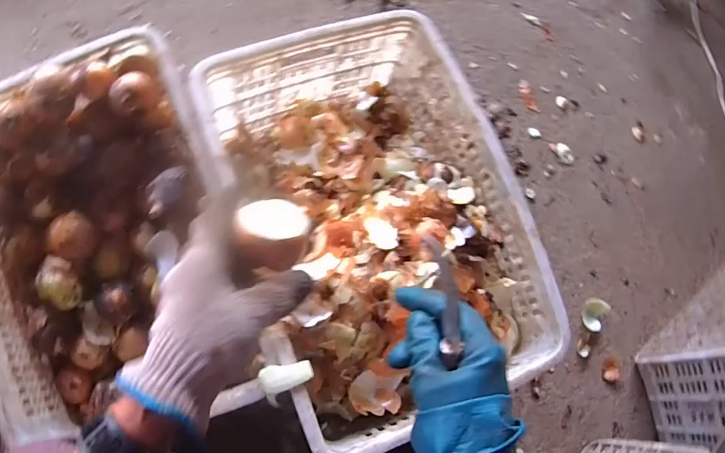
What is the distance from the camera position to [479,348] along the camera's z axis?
326mm

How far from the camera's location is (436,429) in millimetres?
308

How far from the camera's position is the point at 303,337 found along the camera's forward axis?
1.736 feet

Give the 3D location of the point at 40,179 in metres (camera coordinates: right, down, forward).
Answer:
(-0.450, -0.072, 0.581)

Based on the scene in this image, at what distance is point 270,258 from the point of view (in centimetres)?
33.7

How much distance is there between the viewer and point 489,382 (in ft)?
1.028

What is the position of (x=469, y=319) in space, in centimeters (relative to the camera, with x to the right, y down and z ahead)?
(7.8, 6.4, 33.8)

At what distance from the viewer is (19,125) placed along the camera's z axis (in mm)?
497

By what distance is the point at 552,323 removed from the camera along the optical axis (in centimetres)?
58.8

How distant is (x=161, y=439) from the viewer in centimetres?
27.4

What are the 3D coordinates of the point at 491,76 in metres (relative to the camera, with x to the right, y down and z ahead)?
(0.296, -0.325, 1.020)

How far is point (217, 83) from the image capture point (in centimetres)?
62.8
